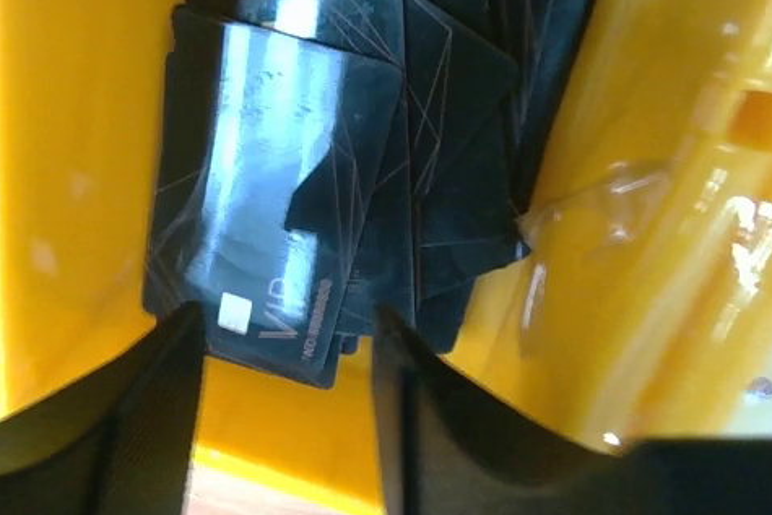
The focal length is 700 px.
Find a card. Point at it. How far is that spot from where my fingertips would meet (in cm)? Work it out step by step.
Where the fingertips would meet: at (288, 322), depth: about 14.9 cm
Card: at (281, 103), depth: about 16.0 cm
Ahead = object depth - fingertip depth = 16.0 - 14.9 = 1.1 cm
Right of the fingertips: about -0.2 cm
Down from the fingertips: about -4.8 cm
Total distance = sqrt(ahead^2 + right^2 + down^2) = sqrt(1.1^2 + (-0.2)^2 + (-4.8)^2) = 4.9 cm
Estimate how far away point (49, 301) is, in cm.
14.3
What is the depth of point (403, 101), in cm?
15.6
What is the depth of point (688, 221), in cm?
9.4
